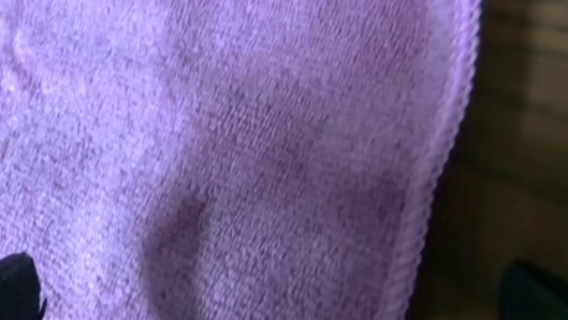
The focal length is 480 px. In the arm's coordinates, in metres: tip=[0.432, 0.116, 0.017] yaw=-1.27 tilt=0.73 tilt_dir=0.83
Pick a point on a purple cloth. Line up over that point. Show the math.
Purple cloth: at (148, 102)
Spot straight below the gripper: (303, 279)
Offset right in the picture ≈ -0.048 m
Offset up in the picture ≈ 0.048 m
Picture right, in the arm's axes = (cos(yaw), sin(yaw)) = (cos(-1.27), sin(-1.27)) = (0.296, -0.955)
Picture up, in the arm's axes = (-sin(yaw), cos(yaw)) = (0.955, 0.296)
Move = offset right × picture right + offset up × picture up = -0.048 × (0.296, -0.955) + 0.048 × (0.955, 0.296) = (0.032, 0.060) m
Target = tip + move = (0.432, 0.116) + (0.032, 0.060) = (0.464, 0.176) m
Distance to move = √(0.032² + 0.060²) = 0.068 m
Lined up before the move (within 0.02 m)? 0.068 ≥ 0.02, so no
